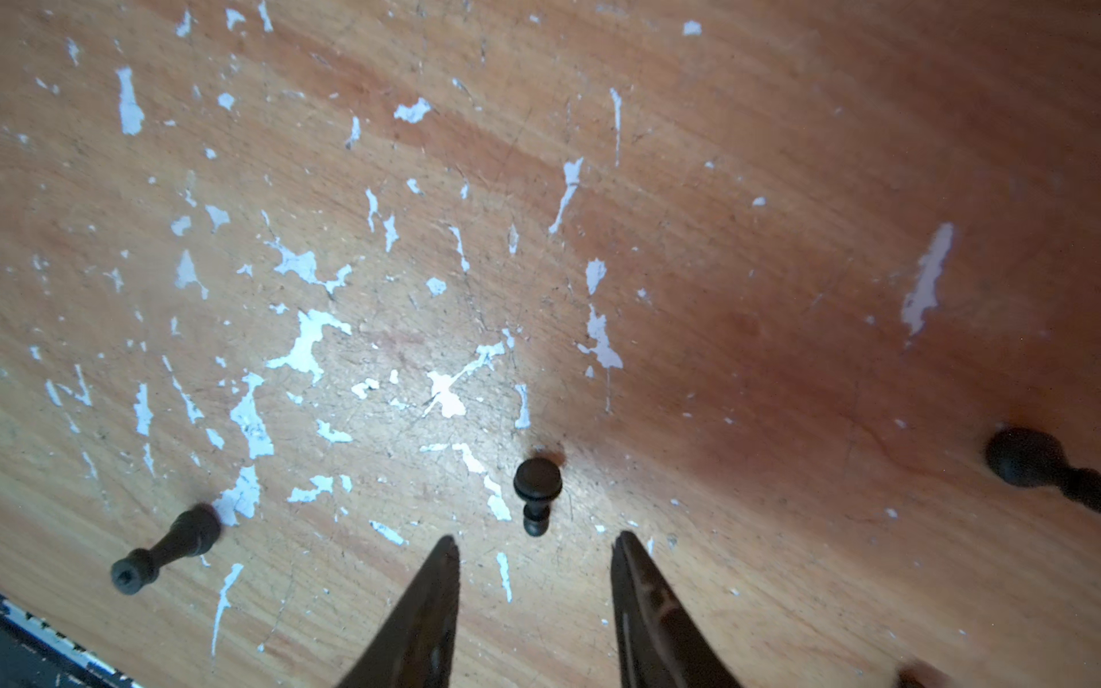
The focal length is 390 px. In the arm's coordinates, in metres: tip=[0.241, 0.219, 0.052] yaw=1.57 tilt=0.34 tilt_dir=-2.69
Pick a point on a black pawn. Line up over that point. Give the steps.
Black pawn: at (537, 481)
Where the gripper would land: (553, 497)
Gap right in the image ≈ -0.005 m
Gap up in the image ≈ 0.004 m
Image right, in the arm's axes = (cos(yaw), sin(yaw)) = (cos(1.57), sin(1.57)) = (0.001, 1.000)
Image up, in the arm's axes = (-sin(yaw), cos(yaw)) = (-1.000, 0.001)
Move = gap right × image right + gap up × image up = -0.005 × (0.001, 1.000) + 0.004 × (-1.000, 0.001) = (-0.004, -0.005) m
New position = tip + move = (0.241, 0.219) + (-0.004, -0.005) = (0.237, 0.214) m
Distance to move = √((-0.004)² + (-0.005)²) = 0.006 m
Lined up to begin with (within 0.02 m)? 0.006 < 0.02, so yes
